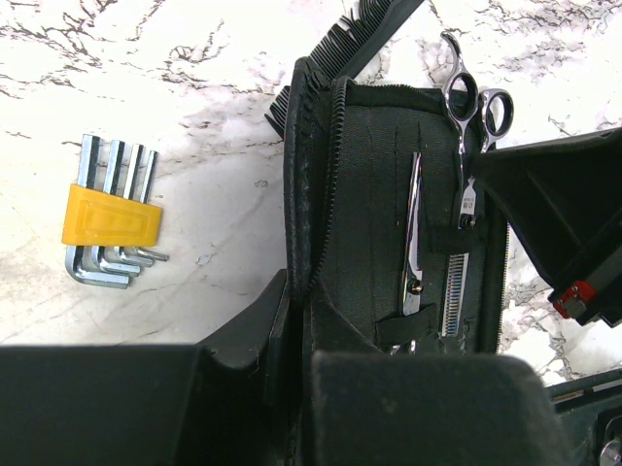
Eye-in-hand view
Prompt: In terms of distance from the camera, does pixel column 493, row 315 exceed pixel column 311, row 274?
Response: yep

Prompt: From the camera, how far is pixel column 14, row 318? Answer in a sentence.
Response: It's roughly 15.0 cm from the lens.

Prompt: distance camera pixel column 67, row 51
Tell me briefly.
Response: About 14.0 cm.

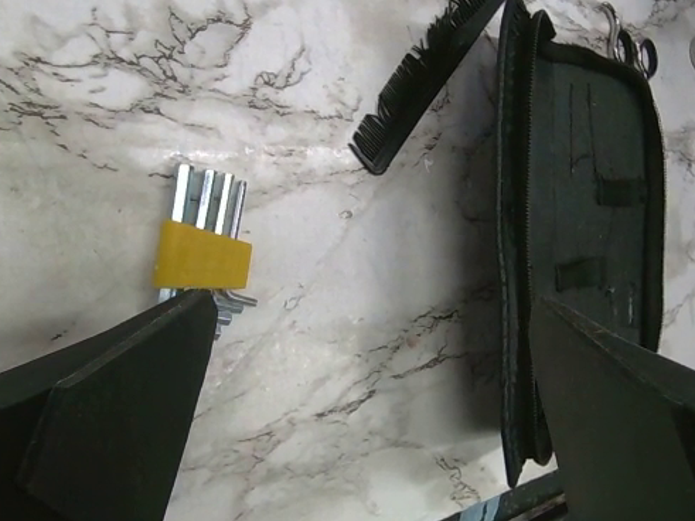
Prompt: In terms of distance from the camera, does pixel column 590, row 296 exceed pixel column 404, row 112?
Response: yep

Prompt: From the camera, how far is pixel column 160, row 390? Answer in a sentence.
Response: It's roughly 11.9 cm from the lens.

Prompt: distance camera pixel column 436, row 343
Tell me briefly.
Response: About 26.7 cm.

